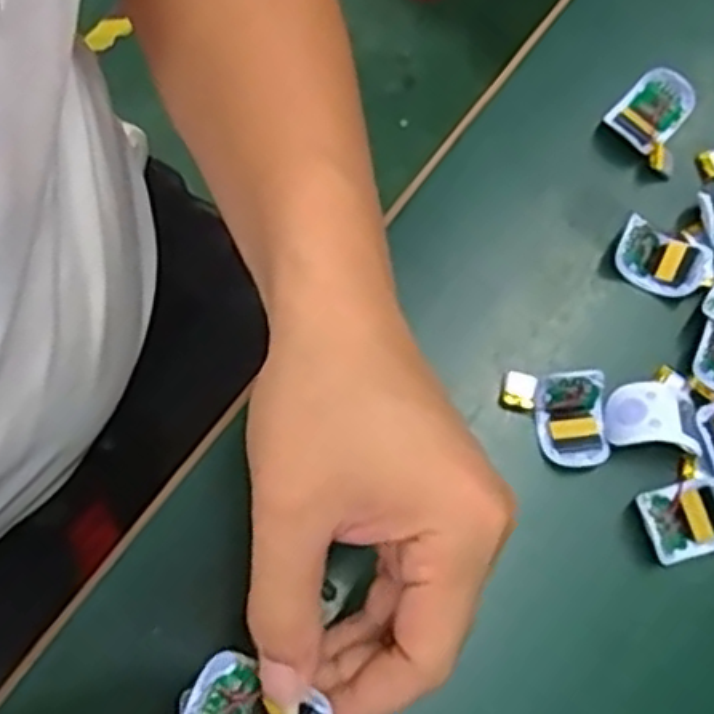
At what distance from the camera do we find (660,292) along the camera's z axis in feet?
1.49

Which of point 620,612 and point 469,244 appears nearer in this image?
point 620,612

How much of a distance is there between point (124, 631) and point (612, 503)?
220mm

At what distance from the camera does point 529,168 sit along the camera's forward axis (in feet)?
1.61

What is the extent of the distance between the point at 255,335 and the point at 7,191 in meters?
0.31

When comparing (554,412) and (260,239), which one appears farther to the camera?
(554,412)

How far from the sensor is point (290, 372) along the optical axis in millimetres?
295

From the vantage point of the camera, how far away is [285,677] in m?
0.28

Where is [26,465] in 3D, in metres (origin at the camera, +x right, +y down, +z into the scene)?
(-0.160, 0.052, 0.442)

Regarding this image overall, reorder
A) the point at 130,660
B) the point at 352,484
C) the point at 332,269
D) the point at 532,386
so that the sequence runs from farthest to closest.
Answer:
1. the point at 532,386
2. the point at 130,660
3. the point at 332,269
4. the point at 352,484

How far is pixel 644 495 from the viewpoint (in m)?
0.42

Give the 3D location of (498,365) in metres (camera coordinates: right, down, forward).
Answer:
(0.066, 0.004, 0.441)

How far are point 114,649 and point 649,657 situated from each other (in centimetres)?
22.7

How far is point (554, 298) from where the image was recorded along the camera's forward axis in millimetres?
455

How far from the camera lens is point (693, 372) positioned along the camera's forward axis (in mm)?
441

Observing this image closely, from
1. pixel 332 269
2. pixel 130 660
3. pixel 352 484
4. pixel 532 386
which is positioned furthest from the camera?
pixel 532 386

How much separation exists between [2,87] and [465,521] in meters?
0.19

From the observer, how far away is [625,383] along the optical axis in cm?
43.9

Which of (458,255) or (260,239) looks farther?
(458,255)

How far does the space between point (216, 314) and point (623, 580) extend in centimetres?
30.2

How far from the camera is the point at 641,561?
0.42 meters

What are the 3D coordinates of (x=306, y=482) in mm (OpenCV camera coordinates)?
(-15, 37, 277)

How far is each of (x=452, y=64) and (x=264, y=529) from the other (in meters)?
1.21
